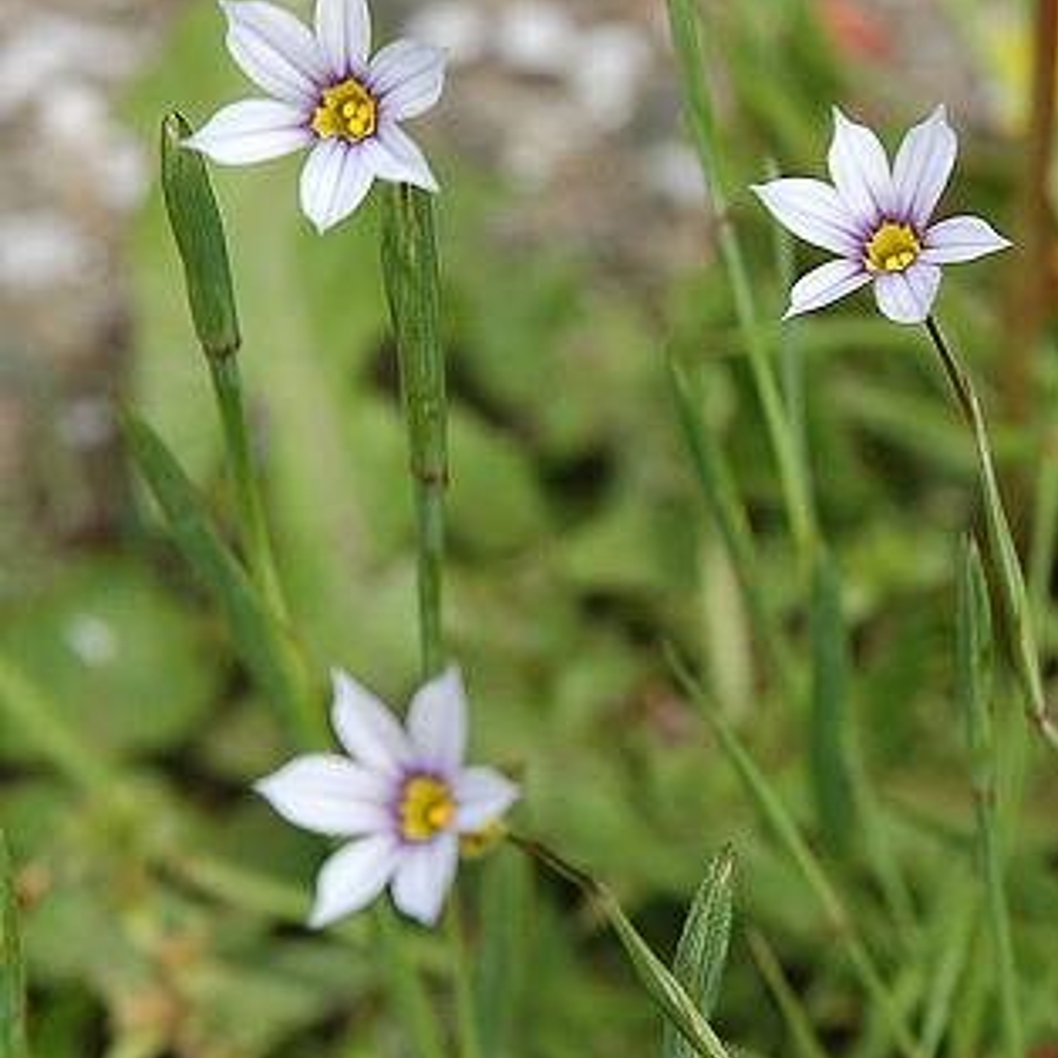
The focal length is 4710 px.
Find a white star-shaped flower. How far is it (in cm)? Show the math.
Pixel: (325, 99)
Edges: (220, 1), (436, 190)
Apparent size = √((436 − 220)² + (190 − 1)²) = 287 px
True size ≈ 1.5 cm
Depth = focal length × true size ÷ apparent size = 4710 × 1.5 ÷ 287 = 24.6 cm
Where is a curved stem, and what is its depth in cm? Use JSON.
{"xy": [1039, 52], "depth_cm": 35.0}
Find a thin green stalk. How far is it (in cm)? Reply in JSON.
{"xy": [426, 581], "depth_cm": 27.6}
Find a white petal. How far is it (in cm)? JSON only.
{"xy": [331, 796], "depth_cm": 26.7}
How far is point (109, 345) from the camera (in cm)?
44.2
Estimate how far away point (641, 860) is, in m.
0.36
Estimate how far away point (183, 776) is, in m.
0.40
